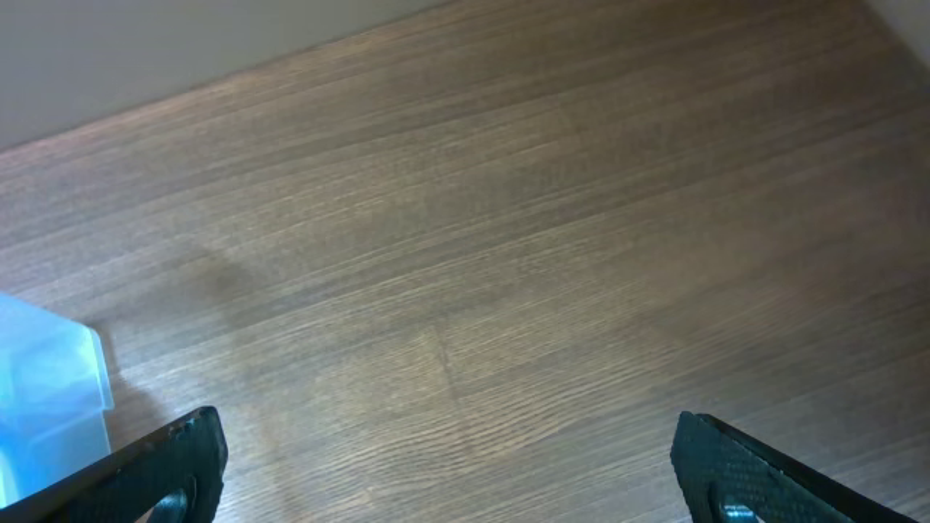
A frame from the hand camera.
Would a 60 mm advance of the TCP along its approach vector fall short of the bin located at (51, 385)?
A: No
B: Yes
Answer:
B
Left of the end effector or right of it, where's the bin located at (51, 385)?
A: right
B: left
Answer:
B
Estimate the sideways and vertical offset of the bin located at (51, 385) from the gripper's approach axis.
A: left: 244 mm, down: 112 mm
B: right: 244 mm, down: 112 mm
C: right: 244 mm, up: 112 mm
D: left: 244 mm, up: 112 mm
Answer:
A
